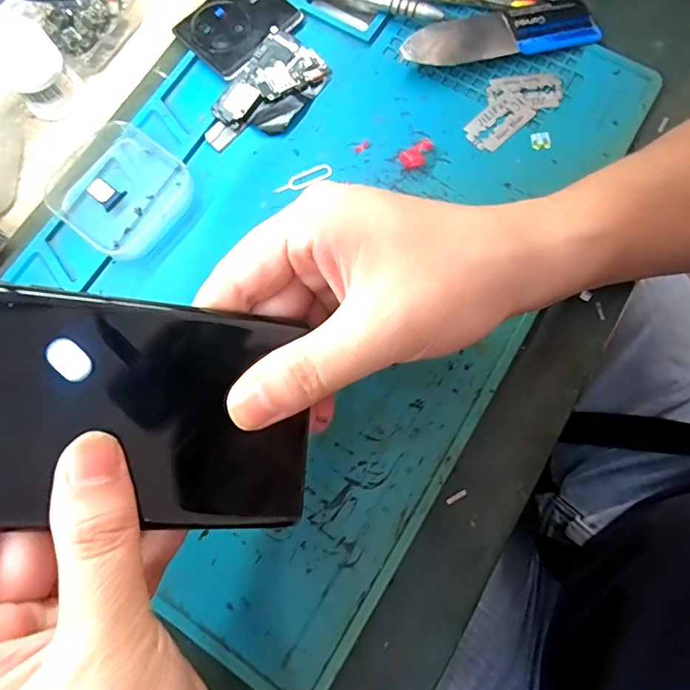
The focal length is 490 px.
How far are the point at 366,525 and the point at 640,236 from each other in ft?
0.561

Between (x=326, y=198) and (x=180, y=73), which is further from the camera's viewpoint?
(x=180, y=73)

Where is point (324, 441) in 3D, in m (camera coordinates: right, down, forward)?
(-0.010, 0.046, 0.248)

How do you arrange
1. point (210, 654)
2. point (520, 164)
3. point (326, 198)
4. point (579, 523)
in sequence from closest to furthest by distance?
1. point (326, 198)
2. point (210, 654)
3. point (520, 164)
4. point (579, 523)

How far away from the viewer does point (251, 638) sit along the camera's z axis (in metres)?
0.235

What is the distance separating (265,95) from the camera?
270 millimetres

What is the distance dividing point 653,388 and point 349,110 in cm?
40.8

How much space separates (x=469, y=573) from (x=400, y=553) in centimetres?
3.3

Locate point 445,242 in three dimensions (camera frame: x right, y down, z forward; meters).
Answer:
(0.034, -0.035, 0.163)

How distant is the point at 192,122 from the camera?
0.274 meters

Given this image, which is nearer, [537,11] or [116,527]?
[116,527]

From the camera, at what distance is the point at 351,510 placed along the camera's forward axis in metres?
0.243

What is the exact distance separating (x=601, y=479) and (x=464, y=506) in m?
0.314

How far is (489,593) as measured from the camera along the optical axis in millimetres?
453

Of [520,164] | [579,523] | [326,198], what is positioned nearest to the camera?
[326,198]

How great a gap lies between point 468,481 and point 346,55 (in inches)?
9.73

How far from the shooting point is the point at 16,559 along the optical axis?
15.6 centimetres

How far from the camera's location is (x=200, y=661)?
23.2 cm

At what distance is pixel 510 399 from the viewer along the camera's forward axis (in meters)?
0.249

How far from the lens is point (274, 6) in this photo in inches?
11.02

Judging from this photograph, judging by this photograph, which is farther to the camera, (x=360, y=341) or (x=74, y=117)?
(x=74, y=117)

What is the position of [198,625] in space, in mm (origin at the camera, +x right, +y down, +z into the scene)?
(-67, 126, 236)

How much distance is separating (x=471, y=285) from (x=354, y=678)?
18.3 centimetres
